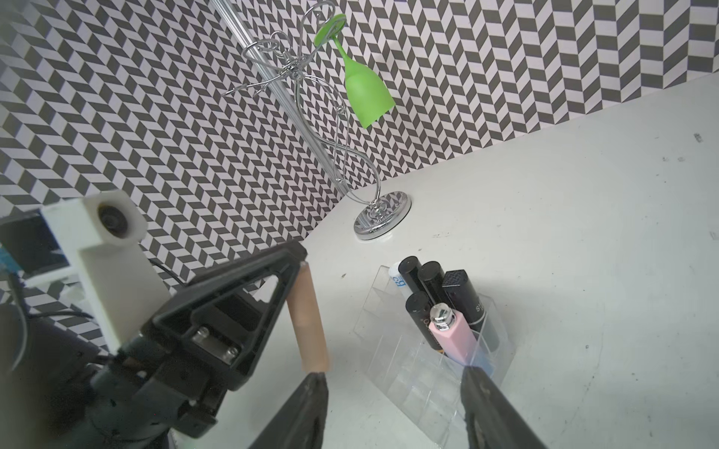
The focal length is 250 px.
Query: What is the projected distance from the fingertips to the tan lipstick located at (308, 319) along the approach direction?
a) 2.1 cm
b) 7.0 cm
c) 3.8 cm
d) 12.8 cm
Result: b
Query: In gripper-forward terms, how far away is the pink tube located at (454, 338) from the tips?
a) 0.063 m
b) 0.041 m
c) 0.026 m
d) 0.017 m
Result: a
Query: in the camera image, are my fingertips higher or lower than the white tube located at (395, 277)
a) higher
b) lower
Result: b
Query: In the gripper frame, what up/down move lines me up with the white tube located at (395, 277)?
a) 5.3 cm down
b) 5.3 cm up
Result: a
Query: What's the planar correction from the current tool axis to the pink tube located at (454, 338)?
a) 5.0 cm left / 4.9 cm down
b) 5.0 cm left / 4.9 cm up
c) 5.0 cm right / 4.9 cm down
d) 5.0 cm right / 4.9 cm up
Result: c
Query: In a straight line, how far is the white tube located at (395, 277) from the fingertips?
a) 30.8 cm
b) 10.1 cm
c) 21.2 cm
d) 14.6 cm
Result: d
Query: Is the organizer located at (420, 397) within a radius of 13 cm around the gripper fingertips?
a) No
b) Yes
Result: a
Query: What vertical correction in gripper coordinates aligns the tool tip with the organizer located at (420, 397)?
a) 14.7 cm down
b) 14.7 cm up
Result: a
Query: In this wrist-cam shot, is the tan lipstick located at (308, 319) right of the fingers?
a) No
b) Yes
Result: a
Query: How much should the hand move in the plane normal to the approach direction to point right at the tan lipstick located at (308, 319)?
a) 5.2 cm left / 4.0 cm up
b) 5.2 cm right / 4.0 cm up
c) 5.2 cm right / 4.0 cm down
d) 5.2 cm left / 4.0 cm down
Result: d
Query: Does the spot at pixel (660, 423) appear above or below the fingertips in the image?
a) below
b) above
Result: a
